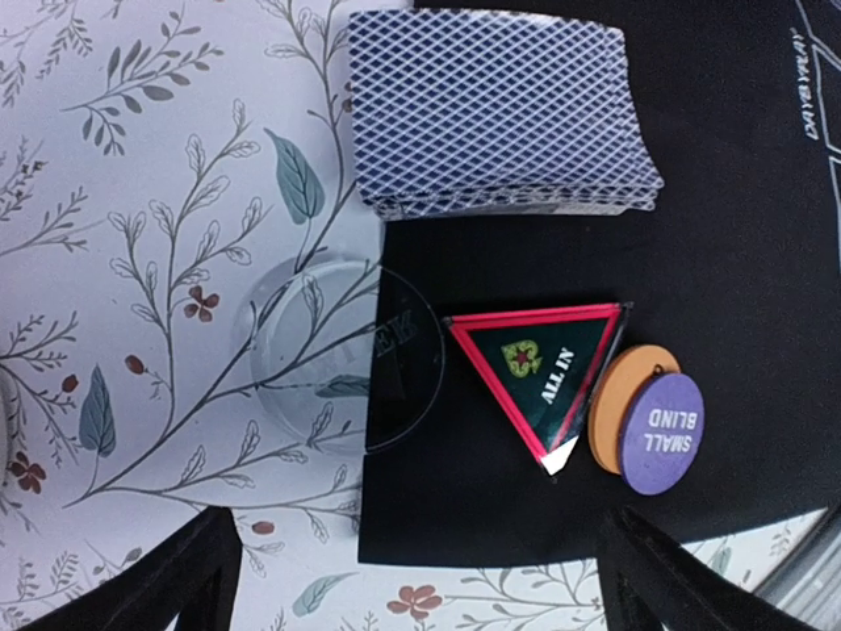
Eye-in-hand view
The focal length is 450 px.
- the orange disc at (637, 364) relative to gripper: Right by 7.6 cm, up by 0.9 cm, forward by 5.8 cm
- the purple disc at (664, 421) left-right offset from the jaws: Right by 9.0 cm
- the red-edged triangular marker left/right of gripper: Right
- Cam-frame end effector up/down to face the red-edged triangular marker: Up
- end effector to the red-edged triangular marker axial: 6.0 cm
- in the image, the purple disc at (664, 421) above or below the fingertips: Above
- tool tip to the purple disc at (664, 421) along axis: 5.0 cm
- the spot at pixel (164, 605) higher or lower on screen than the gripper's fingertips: Lower
